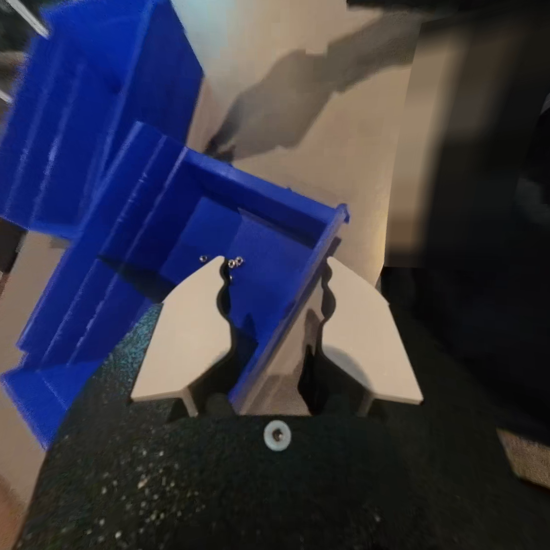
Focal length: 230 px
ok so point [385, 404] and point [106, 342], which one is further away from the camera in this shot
Point [106, 342]
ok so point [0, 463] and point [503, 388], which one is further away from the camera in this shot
Point [0, 463]
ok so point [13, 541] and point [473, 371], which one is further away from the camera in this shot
Point [13, 541]
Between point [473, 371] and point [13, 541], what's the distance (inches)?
22.7 inches
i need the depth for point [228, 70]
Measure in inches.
13.1 inches
